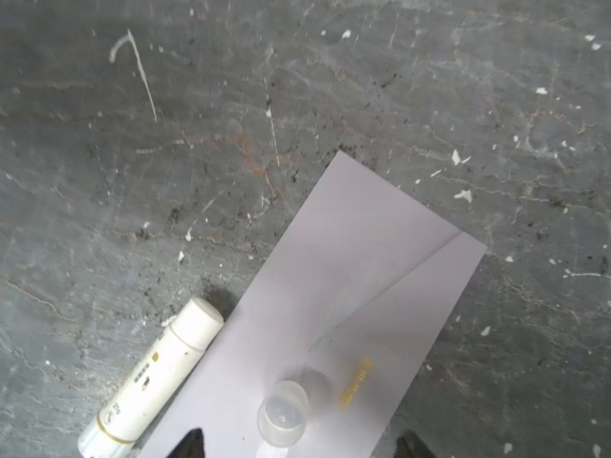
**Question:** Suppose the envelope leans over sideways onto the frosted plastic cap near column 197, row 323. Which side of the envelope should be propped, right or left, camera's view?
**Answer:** left

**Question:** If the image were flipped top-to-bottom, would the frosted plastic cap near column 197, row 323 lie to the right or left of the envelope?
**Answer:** left

